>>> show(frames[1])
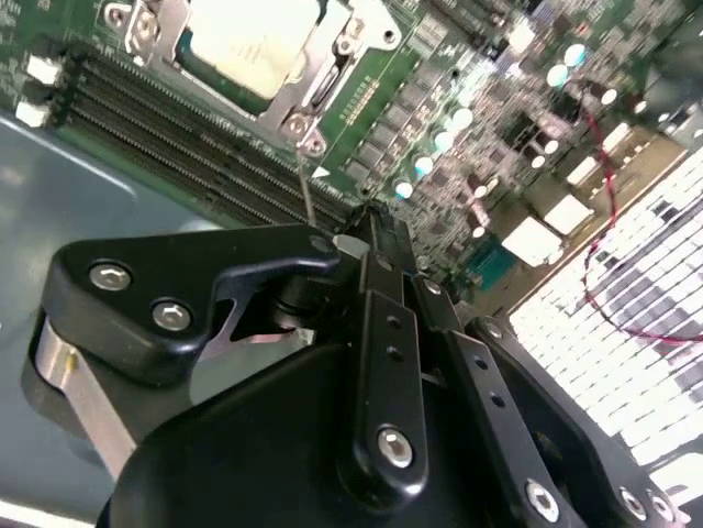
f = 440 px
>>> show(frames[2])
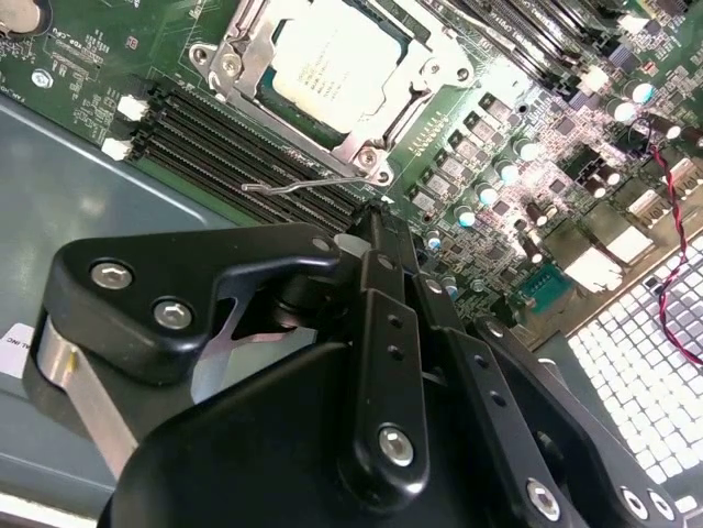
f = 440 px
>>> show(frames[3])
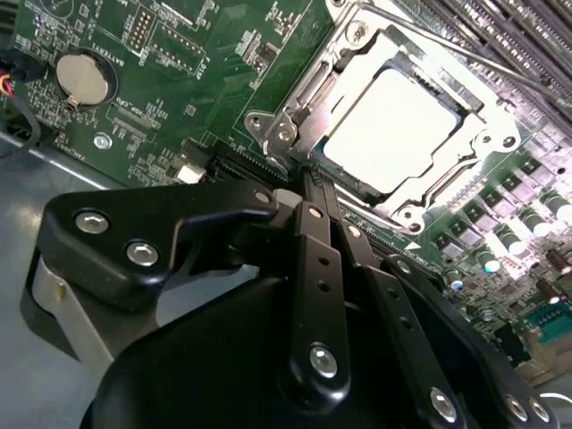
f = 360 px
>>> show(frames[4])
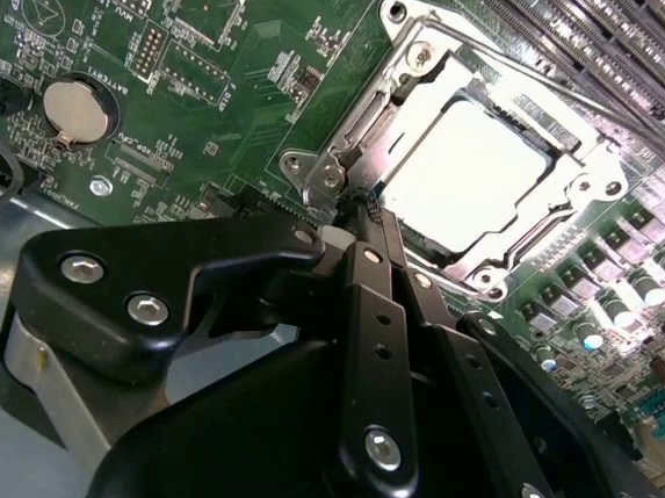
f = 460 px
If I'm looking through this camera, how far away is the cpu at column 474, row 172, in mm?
The camera is 148mm from the cpu at column 474, row 172.
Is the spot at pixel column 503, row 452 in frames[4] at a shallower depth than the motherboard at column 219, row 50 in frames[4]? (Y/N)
Y
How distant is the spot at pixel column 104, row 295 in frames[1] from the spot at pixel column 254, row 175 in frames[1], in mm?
roughly 147mm
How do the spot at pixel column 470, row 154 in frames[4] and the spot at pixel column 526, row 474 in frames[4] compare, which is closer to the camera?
I'd say the spot at pixel column 526, row 474 in frames[4].
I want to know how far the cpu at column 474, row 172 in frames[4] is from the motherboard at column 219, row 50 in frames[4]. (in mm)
Best guess: 88mm.
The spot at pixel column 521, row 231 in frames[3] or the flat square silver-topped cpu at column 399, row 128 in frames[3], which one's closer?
The flat square silver-topped cpu at column 399, row 128 in frames[3] is closest.
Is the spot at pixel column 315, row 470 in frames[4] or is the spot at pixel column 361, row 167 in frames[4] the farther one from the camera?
The spot at pixel column 361, row 167 in frames[4], I'd say.
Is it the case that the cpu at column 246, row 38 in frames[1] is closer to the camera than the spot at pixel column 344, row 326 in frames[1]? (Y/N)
N
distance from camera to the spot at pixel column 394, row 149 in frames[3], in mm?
It's roughly 149mm from the lens.
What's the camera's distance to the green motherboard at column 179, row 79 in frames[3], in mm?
It's 145mm away.
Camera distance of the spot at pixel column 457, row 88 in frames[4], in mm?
Estimated at 136mm.
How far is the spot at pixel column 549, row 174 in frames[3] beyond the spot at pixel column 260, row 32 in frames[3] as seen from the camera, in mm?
Around 21mm, I think.
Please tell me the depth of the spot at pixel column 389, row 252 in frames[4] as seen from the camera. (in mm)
Estimated at 134mm.
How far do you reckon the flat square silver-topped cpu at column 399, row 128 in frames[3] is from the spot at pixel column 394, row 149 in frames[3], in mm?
roughly 10mm
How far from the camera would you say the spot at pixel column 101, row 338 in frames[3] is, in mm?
About 65mm.
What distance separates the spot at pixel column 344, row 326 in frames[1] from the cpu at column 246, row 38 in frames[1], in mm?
Roughly 131mm in a straight line.
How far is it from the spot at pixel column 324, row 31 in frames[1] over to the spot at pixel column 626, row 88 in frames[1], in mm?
Looks like 134mm.
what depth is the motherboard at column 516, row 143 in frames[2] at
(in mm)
Close to 200mm.
